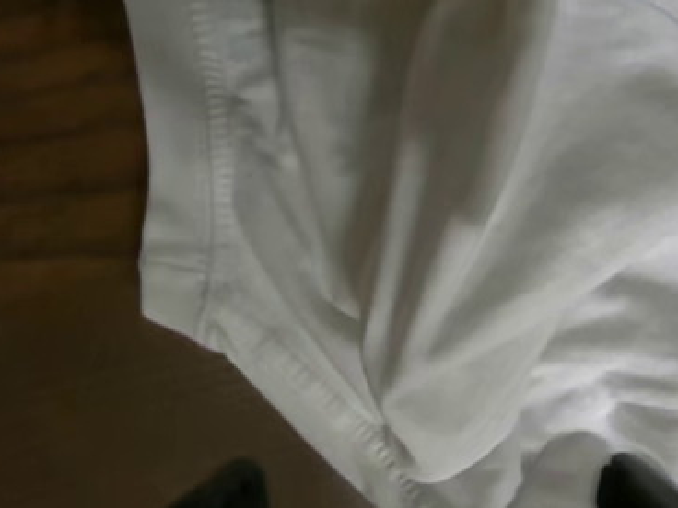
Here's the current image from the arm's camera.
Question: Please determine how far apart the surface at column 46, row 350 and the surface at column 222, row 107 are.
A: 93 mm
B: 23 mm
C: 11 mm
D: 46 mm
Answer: A

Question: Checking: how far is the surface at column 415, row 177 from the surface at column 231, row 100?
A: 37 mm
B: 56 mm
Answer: B

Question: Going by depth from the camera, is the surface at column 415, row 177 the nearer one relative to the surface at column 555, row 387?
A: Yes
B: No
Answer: A

